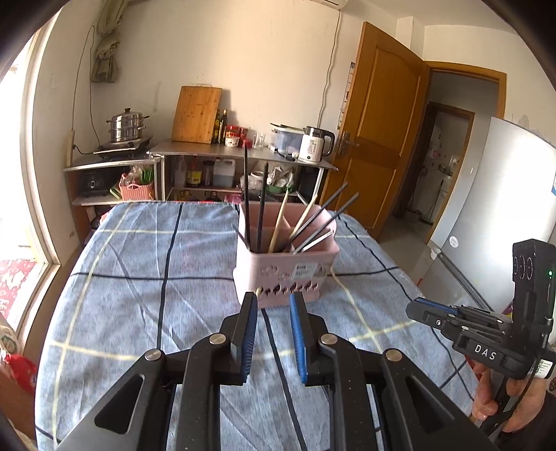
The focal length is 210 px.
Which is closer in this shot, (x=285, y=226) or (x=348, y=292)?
(x=285, y=226)

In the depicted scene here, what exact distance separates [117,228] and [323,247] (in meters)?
0.48

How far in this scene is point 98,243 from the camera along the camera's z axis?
14.26 inches

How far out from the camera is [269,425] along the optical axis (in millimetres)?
183

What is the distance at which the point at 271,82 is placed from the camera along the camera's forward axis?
1298mm

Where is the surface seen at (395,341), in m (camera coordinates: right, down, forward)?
(0.215, 0.177, 0.311)

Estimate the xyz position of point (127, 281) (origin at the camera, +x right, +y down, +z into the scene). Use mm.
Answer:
(-264, 69, 309)

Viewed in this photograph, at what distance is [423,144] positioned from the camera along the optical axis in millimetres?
2419

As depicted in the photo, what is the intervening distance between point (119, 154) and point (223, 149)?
0.69 m

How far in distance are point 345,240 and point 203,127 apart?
4.348 ft

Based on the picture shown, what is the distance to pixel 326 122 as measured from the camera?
1585 mm

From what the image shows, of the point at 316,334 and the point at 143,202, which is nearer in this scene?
the point at 316,334

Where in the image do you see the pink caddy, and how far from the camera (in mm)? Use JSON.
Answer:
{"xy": [285, 274], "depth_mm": 316}

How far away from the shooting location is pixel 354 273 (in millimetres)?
457

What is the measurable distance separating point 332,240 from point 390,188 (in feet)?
5.68

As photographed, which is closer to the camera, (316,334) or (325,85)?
(316,334)

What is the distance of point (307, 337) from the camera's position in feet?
0.27

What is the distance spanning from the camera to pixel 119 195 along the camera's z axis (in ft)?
3.53
